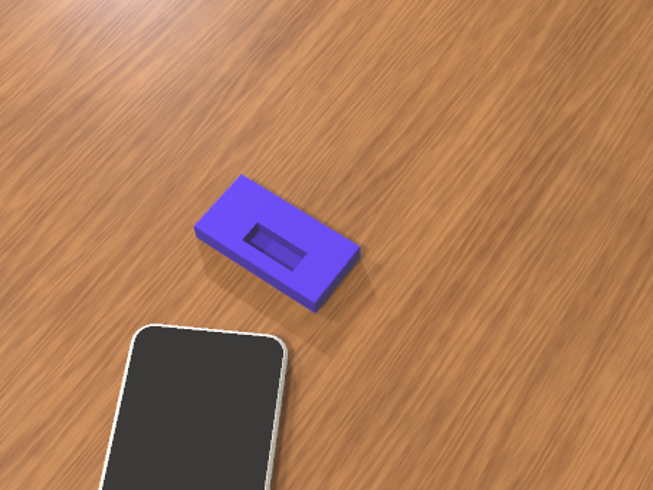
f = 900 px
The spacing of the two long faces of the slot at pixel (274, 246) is 13 mm.
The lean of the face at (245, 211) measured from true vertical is 90°.
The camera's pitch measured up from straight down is 30°.
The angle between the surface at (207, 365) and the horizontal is 0°.
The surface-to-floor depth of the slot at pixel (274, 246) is 9 mm.
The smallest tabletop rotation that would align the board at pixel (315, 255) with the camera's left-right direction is 36°.
